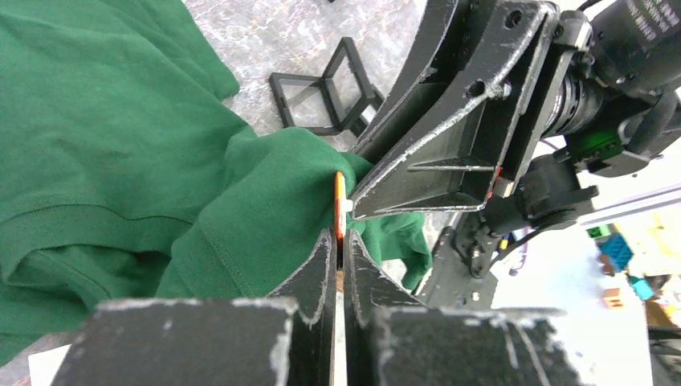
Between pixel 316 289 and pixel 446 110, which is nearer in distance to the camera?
pixel 316 289

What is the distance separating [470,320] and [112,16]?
312 mm

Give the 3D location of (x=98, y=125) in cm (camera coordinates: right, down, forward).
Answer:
(-15.9, -4.4, 22.1)

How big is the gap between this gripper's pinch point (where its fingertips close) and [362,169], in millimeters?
40

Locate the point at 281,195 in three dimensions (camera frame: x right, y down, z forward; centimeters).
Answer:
(-2.9, 0.0, 15.8)

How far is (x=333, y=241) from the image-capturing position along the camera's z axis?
0.128 meters

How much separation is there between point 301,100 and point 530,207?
0.306m

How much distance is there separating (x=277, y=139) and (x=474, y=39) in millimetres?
113

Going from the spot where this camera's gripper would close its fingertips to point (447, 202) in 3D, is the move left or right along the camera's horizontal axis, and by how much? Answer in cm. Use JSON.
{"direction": "right", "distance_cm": 5.6}

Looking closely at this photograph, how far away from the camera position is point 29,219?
0.570ft

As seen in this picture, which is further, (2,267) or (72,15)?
(72,15)

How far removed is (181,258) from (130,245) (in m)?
0.049

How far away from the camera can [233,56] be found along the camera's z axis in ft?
1.121

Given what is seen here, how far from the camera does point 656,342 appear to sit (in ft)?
9.036

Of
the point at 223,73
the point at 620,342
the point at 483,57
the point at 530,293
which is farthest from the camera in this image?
the point at 620,342

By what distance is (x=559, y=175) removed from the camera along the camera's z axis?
1.326 feet

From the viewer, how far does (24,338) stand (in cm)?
17.8

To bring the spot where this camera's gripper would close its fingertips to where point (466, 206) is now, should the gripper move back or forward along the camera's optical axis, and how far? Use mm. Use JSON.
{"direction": "forward", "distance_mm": 35}

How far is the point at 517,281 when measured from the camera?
1.708 ft

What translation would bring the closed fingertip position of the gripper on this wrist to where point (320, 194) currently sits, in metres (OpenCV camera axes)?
(-0.010, -0.019, 0.011)

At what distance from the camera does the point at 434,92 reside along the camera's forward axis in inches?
7.33

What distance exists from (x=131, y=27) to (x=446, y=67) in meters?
0.239

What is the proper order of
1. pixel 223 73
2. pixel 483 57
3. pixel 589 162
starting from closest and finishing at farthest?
pixel 483 57, pixel 589 162, pixel 223 73

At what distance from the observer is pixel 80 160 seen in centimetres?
20.2

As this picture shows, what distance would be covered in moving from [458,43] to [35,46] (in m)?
0.255

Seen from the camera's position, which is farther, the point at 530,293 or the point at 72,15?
the point at 530,293

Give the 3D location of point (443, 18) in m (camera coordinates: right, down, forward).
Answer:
(0.050, -0.090, 0.178)
